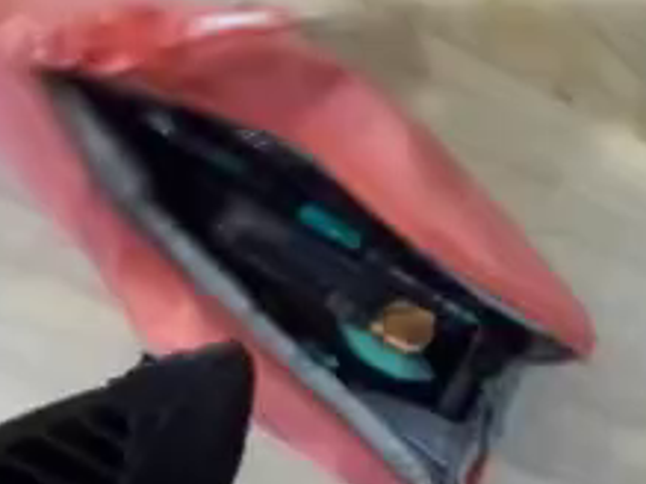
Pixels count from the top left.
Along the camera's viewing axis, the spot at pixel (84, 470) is 15.0 cm out.
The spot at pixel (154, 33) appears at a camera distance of 30.3 cm.
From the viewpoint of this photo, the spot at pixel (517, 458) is 41.5 cm away.
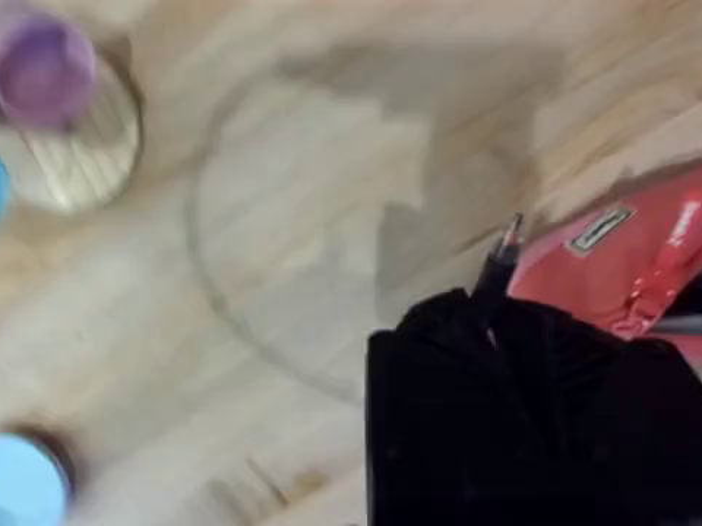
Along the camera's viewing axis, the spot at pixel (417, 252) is 34.4 cm out.
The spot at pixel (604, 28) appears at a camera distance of 31.4 cm.
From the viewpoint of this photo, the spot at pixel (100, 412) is 37.7 cm away.
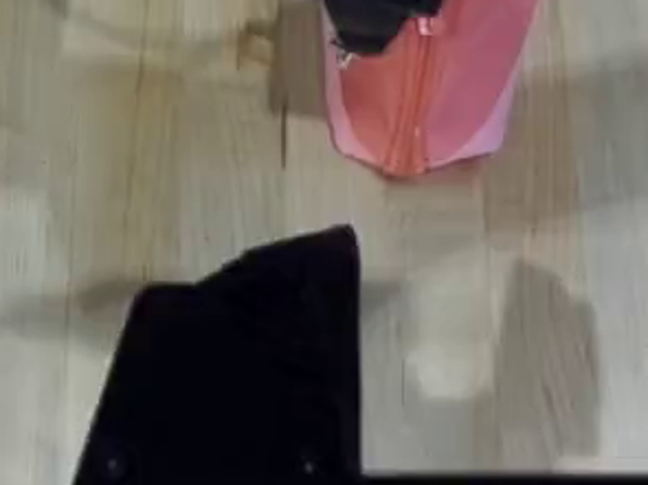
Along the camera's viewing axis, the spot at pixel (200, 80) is 36.7 cm out.
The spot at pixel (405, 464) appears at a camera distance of 34.5 cm.
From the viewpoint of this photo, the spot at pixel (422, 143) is 34.4 cm away.
